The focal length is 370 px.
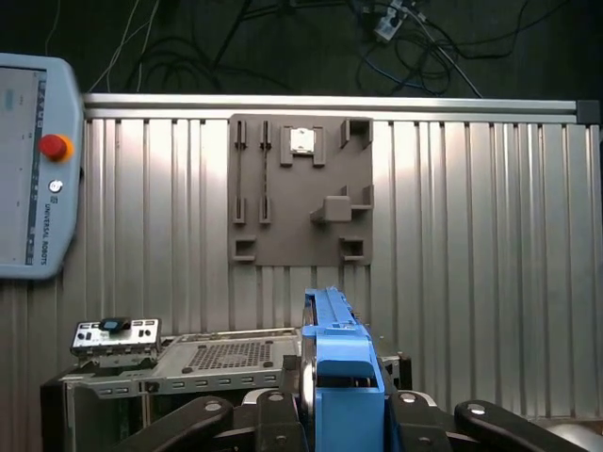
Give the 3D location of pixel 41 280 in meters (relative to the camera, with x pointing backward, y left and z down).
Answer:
(-0.513, 0.361, 0.069)

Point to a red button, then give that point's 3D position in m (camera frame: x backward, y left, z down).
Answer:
[53, 147], at (-0.468, 0.315, -0.106)

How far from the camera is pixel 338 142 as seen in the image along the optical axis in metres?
0.541

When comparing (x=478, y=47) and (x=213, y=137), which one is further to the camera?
(x=478, y=47)

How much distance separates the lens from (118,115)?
20.76 inches

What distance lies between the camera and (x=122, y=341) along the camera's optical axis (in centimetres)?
39.2

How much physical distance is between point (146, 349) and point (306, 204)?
27.7cm

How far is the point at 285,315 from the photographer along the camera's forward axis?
536 millimetres

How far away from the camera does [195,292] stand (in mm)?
528

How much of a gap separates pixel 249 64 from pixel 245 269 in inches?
42.41

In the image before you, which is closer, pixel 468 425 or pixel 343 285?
pixel 468 425

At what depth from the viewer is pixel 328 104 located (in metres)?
0.546

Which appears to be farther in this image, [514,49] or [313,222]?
[514,49]

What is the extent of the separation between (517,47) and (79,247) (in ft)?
5.381

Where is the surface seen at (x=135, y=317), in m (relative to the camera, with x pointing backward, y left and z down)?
(-0.521, 0.233, 0.123)

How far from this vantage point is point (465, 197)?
22.03 inches

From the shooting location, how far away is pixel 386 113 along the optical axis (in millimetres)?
556

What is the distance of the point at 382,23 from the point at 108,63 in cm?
101.7
